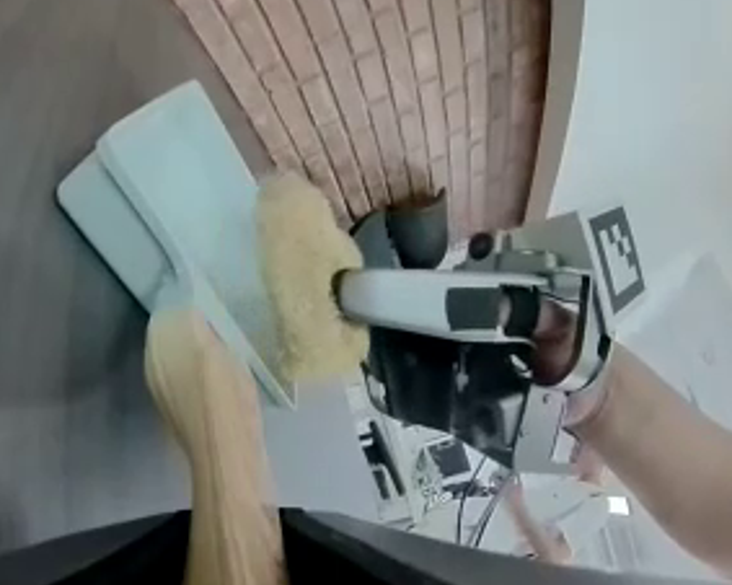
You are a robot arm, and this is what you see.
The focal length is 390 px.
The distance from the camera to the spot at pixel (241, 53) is 24.2 inches.
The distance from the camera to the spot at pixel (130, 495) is 3.9 inches.
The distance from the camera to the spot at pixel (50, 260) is 3.9 inches.
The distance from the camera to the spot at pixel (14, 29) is 4.3 inches.
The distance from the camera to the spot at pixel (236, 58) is 24.4 inches.
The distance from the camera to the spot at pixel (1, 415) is 2.5 inches.
